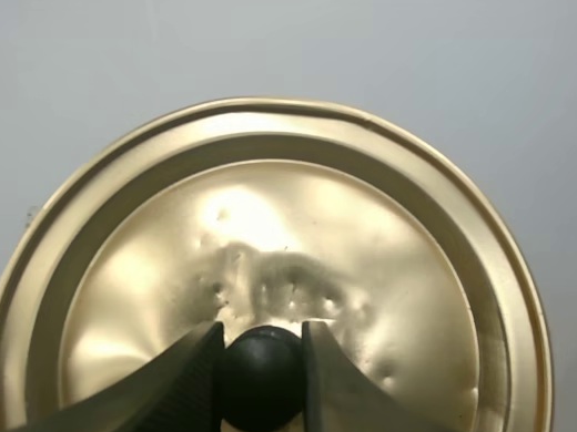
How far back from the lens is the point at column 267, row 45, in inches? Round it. 10 in.
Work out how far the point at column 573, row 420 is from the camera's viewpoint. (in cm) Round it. 20 cm.
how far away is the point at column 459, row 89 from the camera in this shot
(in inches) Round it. 10 in.
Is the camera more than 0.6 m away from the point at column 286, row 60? No.
